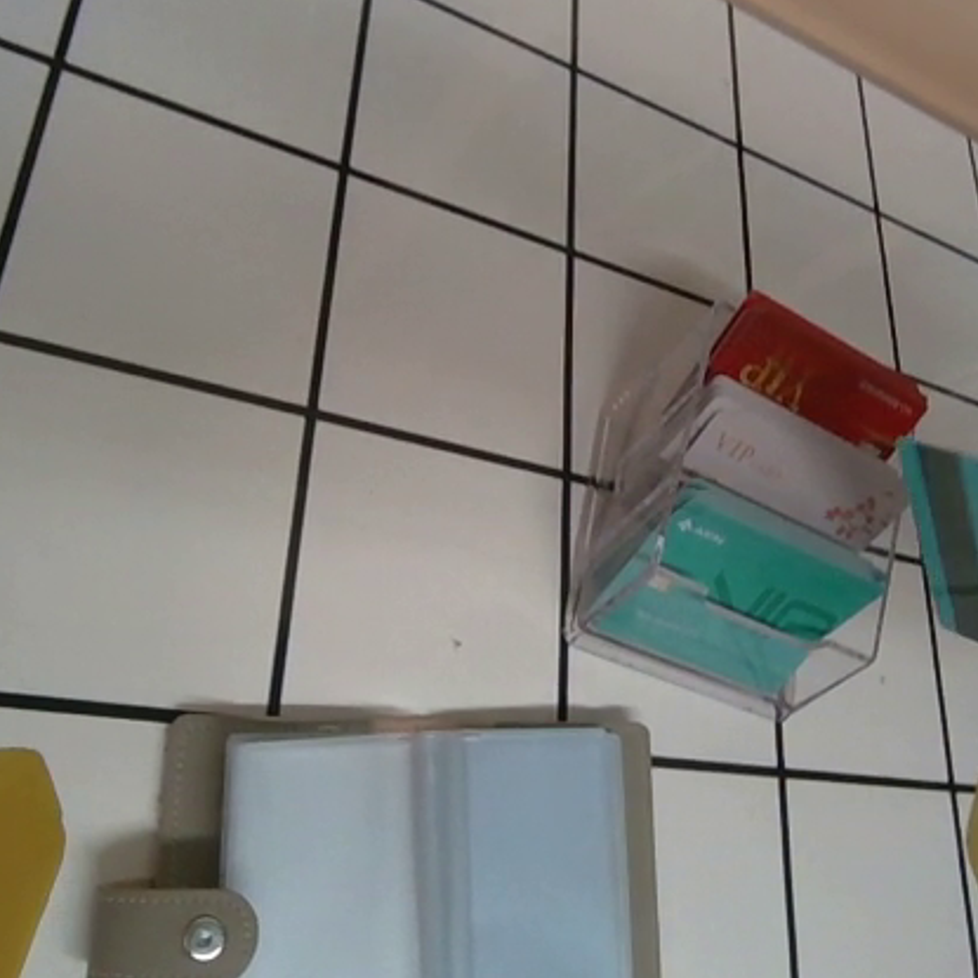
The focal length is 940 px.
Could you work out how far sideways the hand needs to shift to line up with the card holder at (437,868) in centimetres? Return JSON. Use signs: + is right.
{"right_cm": -2.1}

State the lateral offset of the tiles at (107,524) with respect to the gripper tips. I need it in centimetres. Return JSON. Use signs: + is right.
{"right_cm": -11.5}

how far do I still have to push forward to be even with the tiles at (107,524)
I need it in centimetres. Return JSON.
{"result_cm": 15.9}

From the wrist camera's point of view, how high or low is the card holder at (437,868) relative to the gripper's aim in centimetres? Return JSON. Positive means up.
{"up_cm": -15.7}

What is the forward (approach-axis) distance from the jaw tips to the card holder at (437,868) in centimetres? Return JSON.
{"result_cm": 12.1}

